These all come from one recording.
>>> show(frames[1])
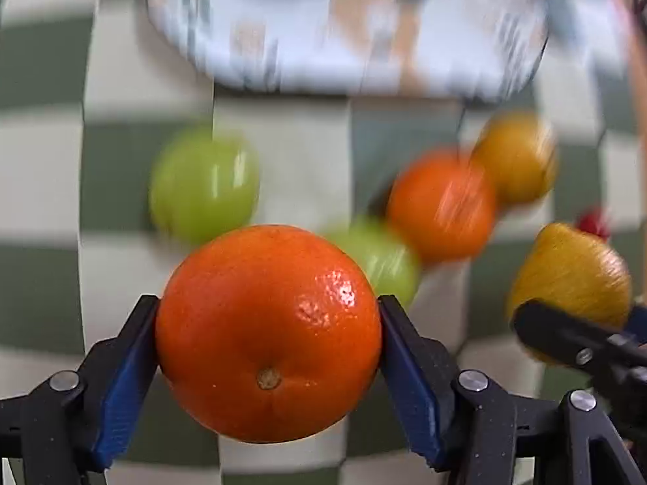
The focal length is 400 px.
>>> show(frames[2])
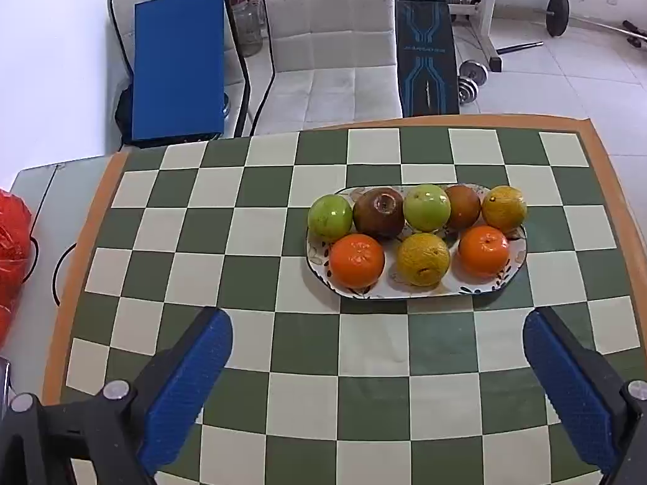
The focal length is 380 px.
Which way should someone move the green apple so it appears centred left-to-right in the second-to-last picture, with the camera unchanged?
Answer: right
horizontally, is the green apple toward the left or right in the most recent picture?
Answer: right
